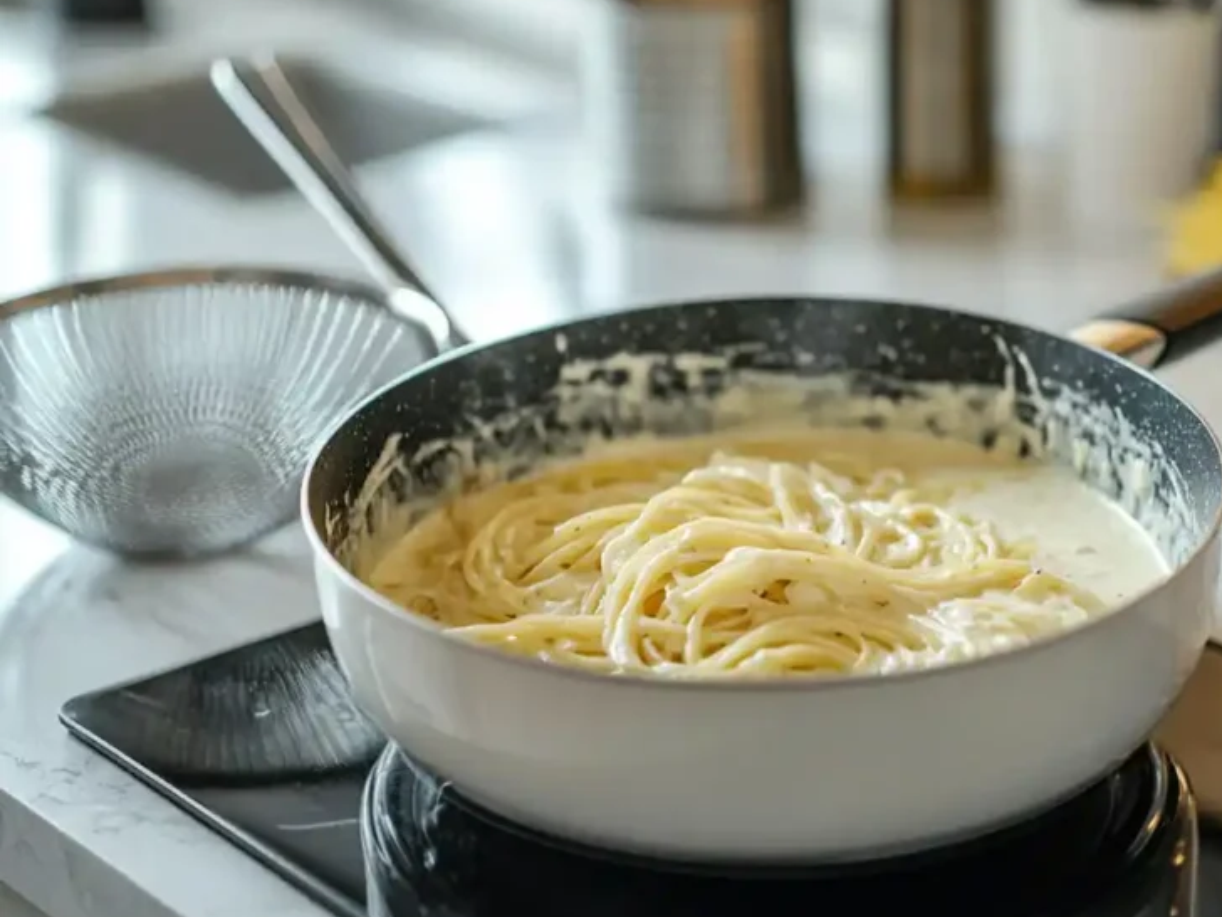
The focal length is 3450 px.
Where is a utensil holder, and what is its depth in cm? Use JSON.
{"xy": [1140, 108], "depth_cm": 195.7}
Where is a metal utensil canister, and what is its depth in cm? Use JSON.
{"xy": [699, 103], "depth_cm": 196.7}
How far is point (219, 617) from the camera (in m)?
1.537
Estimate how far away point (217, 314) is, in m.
1.623
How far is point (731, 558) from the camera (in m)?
1.380
